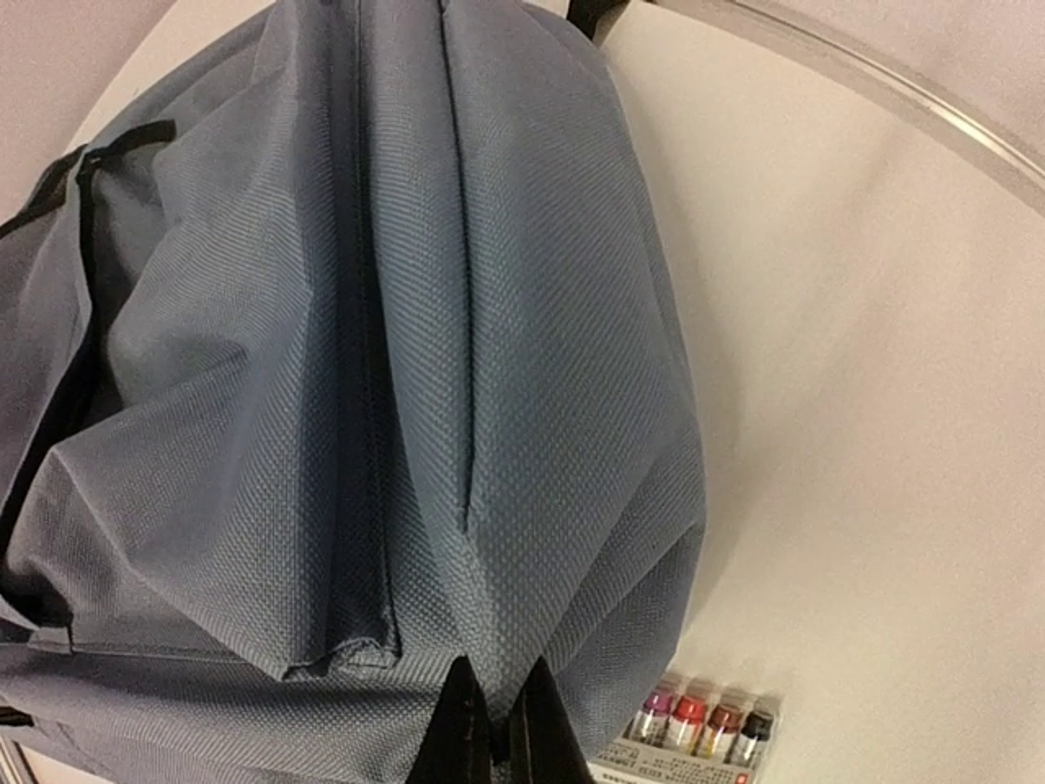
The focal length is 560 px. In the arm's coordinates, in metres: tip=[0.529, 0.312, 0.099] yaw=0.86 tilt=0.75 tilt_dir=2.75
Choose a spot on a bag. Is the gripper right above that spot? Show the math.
Bag: pixel (350, 425)
Spot straight below the gripper: (523, 674)
Offset right in the picture ~ -0.042 m
Offset up in the picture ~ 0.051 m
Picture right, in the arm's axes = (cos(yaw), sin(yaw)) = (cos(0.86), sin(0.86)) = (0.652, 0.758)
Picture up, in the arm's axes = (-sin(yaw), cos(yaw)) = (-0.758, 0.652)
Move = offset right * picture right + offset up * picture up = -0.042 * (0.652, 0.758) + 0.051 * (-0.758, 0.652) = (-0.066, 0.001) m
New position = tip + move = (0.529, 0.312) + (-0.066, 0.001) = (0.463, 0.313) m
Length of the move = sqrt((-0.066)**2 + 0.001**2) = 0.066 m
Lined up (within 0.02 m)? 0.066 >= 0.02, so no
